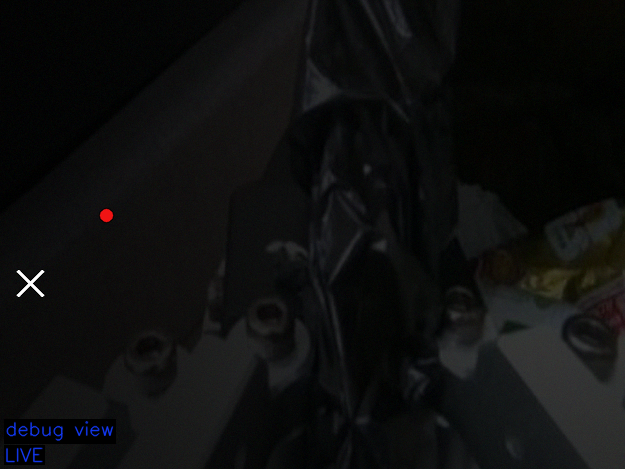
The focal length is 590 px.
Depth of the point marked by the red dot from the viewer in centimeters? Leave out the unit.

39.0

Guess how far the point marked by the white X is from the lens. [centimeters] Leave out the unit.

36.6

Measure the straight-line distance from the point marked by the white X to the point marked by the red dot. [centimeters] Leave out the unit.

5.9

